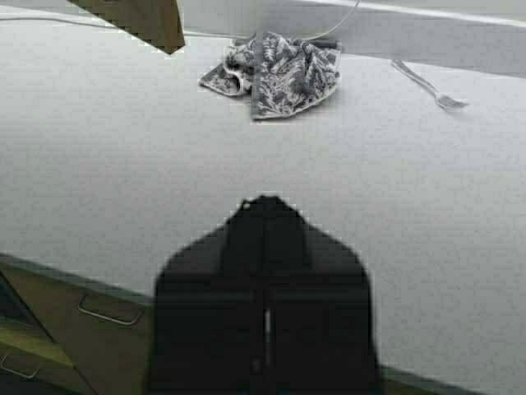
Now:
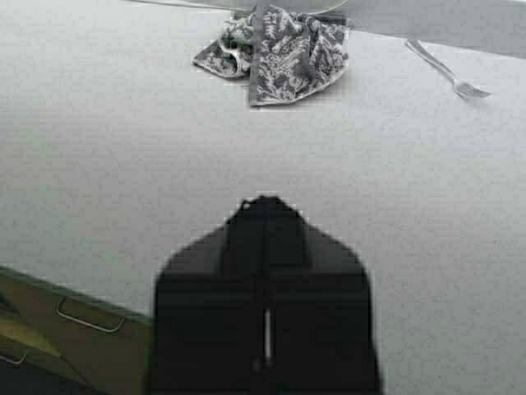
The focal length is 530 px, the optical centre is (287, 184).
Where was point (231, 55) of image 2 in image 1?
[234, 76]
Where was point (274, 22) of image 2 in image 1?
[272, 46]
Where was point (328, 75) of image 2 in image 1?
[322, 91]
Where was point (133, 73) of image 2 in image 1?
[145, 94]
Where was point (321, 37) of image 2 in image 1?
[315, 58]
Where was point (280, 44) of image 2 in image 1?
[278, 65]
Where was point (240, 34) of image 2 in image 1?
[242, 57]
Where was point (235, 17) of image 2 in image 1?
[236, 44]
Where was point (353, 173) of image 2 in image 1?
[347, 175]
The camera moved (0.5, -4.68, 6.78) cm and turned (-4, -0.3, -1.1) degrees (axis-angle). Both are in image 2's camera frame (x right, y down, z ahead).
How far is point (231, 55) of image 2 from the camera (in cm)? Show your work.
Match in image 1: (234, 76)
Lens distortion: small
Without the rotation = (234, 76) rotated by (4, 0.3, 1.1) degrees = (238, 36)
Parallax in y = 36 - 55 = -19 px
Pixels from centre = 36 - 184 = -148 px
Depth = (focal length · move down - pixels from centre · move ahead) / parallax = (530 · (-4.68) - (-148) · 6.78) / (-19) = (-2480.4 - (-1003.44)) / (-19) = -1476.96 / (-19) = 77.7 cm
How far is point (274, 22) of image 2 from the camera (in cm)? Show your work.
Match in image 1: (272, 46)
Lens distortion: small
Without the rotation = (272, 46) rotated by (4, 0.3, 1.1) degrees = (278, 5)
Parallax in y = 5 - 22 = -17 px
Pixels from centre = 5 - 184 = -179 px
Depth = (focal length · move down - pixels from centre · move ahead) / parallax = (530 · (-4.68) - (-179) · 6.78) / (-17) = (-2480.4 - (-1213.62)) / (-17) = -1266.78 / (-17) = 74.5 cm
